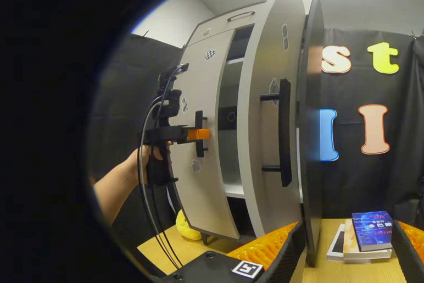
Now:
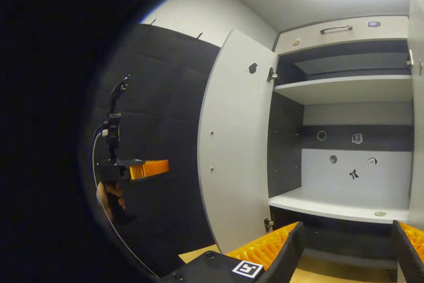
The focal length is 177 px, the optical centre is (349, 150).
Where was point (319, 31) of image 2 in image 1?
[226, 19]
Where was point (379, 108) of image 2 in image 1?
hidden
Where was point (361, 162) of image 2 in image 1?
hidden
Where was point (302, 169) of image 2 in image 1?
hidden
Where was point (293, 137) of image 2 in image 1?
hidden
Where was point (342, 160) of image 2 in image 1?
hidden
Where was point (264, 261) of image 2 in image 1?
on the gripper
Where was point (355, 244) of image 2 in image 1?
hidden
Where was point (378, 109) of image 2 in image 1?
hidden
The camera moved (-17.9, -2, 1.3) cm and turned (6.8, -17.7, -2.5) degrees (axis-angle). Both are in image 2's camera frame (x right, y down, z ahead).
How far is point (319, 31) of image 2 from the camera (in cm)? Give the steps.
Match in image 1: (226, 19)
Lens distortion: too large to triangulate
Depth ≈ 49.7 cm
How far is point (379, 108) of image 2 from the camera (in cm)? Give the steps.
Match in image 1: hidden, so can't triangulate
Depth ≈ 75.1 cm
